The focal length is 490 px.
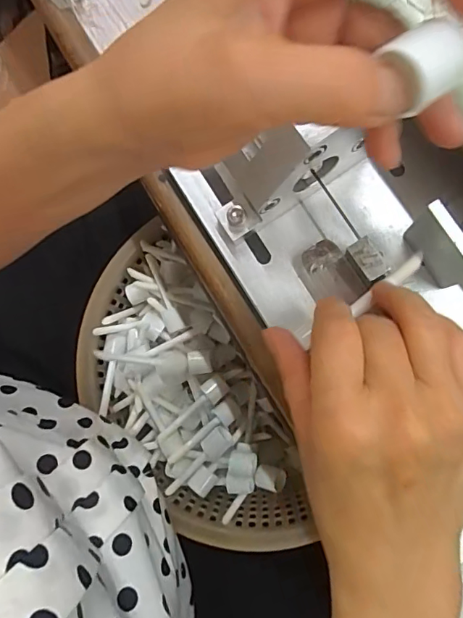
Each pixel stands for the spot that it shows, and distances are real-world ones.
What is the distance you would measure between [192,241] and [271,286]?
5.8cm

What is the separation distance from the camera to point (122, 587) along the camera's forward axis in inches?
10.95

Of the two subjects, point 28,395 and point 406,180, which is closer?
point 406,180

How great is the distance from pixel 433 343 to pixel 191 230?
164 mm

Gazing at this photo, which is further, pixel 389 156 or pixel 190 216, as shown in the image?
pixel 190 216

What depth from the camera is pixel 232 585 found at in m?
0.448

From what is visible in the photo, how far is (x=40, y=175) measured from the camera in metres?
0.180

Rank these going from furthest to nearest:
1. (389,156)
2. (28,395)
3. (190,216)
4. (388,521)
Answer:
1. (28,395)
2. (190,216)
3. (388,521)
4. (389,156)

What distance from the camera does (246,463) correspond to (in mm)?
437

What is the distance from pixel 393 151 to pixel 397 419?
8.8 centimetres

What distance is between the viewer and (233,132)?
0.430 feet

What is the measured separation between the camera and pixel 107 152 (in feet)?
0.517

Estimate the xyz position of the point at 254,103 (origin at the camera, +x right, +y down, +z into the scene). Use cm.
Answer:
(0.6, -5.2, 11.9)

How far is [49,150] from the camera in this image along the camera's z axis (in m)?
0.166

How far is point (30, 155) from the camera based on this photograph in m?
0.173

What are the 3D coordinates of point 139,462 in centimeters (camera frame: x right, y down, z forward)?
(-6.7, 11.3, 38.0)

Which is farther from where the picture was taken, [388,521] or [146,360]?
[146,360]

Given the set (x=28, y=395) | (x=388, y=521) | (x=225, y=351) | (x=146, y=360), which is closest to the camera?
(x=388, y=521)

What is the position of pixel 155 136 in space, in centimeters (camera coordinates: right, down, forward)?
(-2.1, -5.0, 13.8)

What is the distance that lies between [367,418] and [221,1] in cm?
13.2

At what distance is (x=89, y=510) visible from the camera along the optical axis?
29.2cm

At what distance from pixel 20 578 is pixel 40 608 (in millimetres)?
13

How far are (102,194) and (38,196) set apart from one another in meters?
0.024
